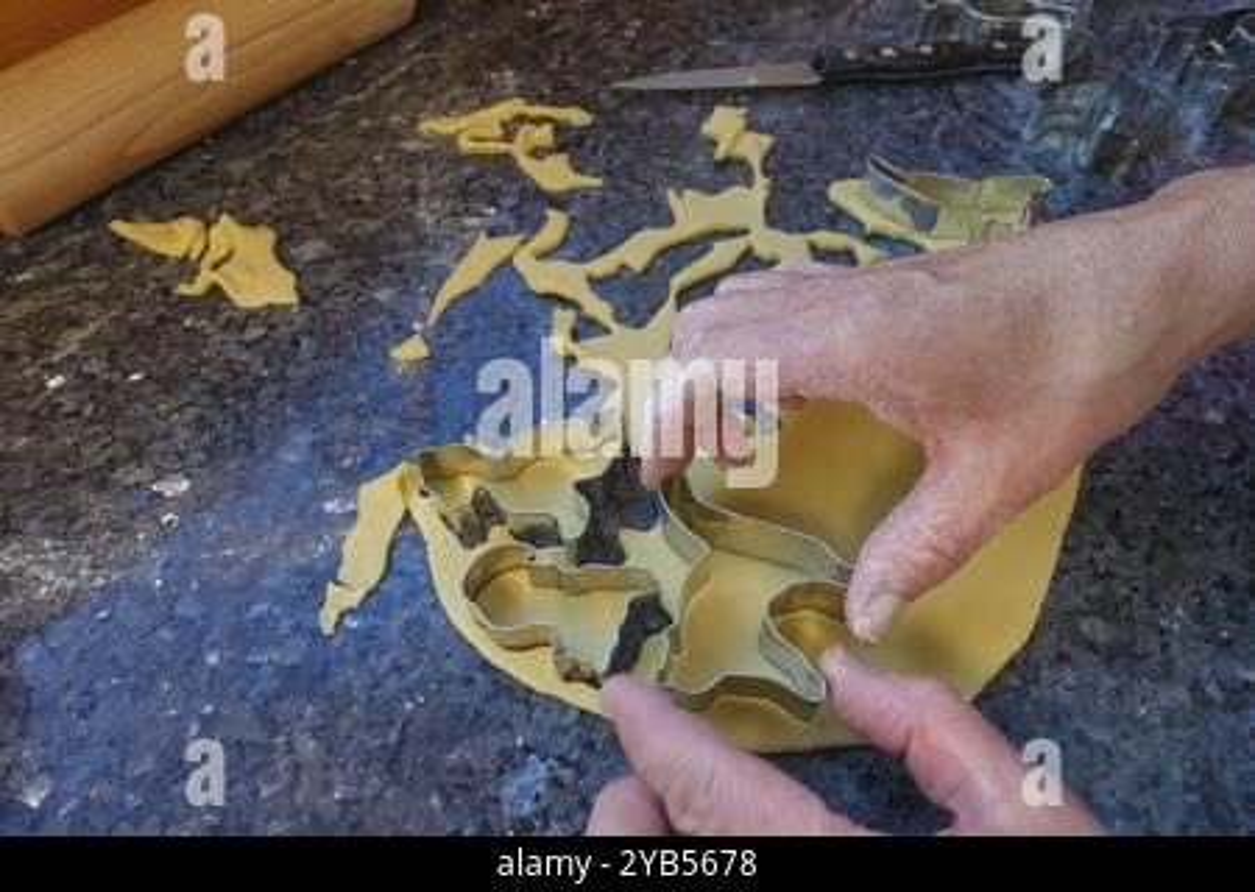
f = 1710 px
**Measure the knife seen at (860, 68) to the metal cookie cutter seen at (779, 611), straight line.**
30.6 centimetres

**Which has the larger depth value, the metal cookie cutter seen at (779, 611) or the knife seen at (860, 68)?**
the knife

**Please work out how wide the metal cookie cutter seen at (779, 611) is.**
6.8 centimetres

